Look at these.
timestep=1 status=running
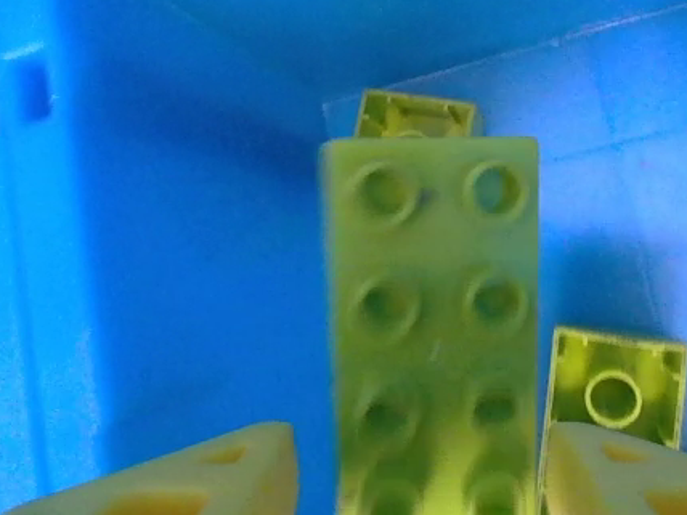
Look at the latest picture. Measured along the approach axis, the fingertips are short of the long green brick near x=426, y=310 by 0.6 centimeters.
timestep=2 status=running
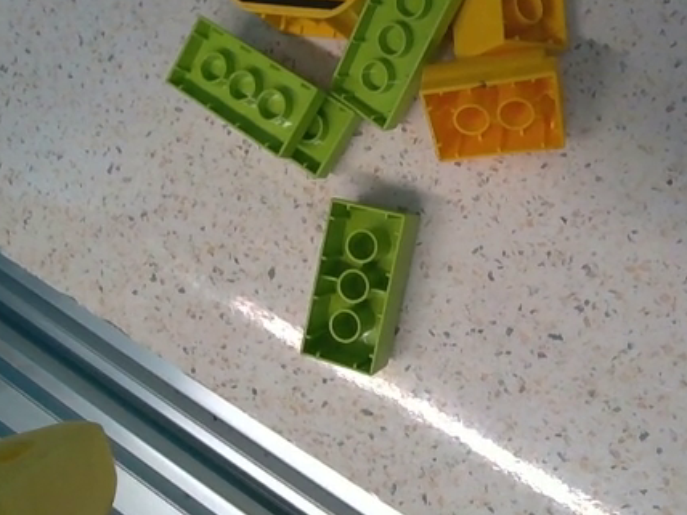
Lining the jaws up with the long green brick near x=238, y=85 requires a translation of 7.4 centimeters left and 0.7 centimeters up.
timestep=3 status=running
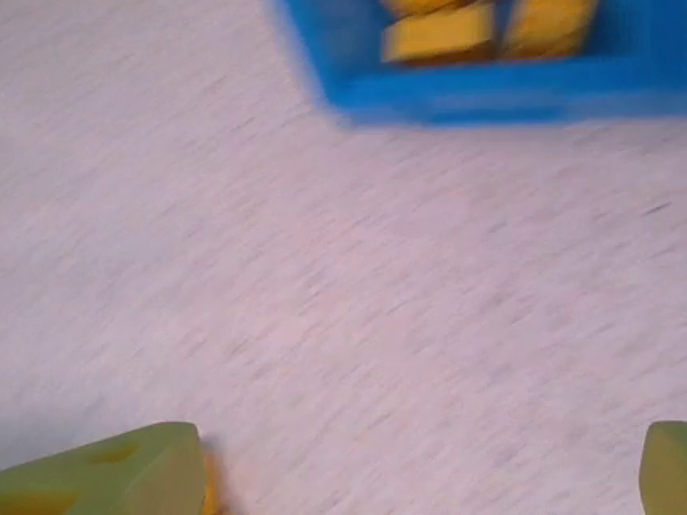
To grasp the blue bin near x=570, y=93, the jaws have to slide right.
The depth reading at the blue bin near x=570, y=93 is 25.3 centimeters.
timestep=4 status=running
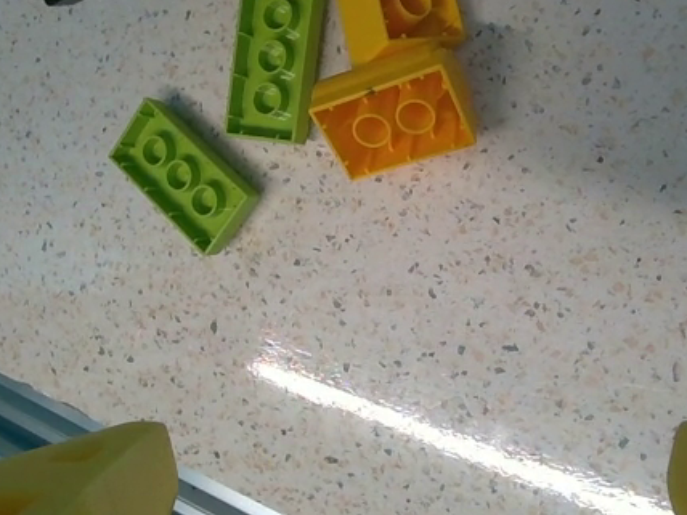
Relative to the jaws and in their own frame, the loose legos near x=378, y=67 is 1.3 centimeters left, 2.6 centimeters up and 13.8 centimeters forward.
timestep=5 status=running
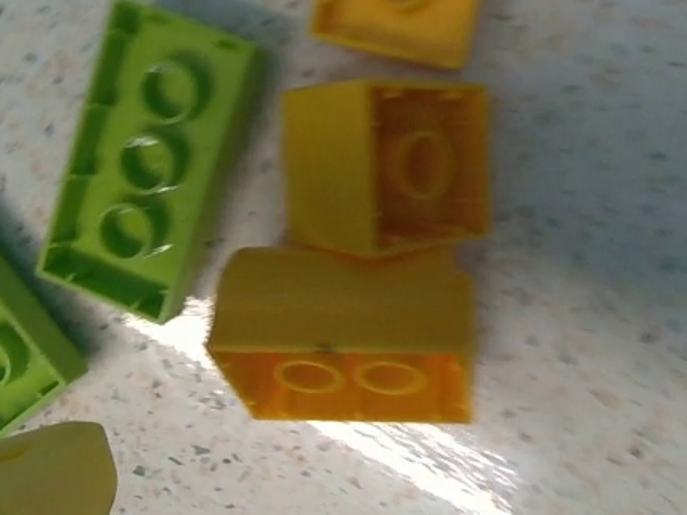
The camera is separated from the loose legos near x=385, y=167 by 11.7 centimeters.
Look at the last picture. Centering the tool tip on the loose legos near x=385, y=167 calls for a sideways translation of 0.6 centimeters left.
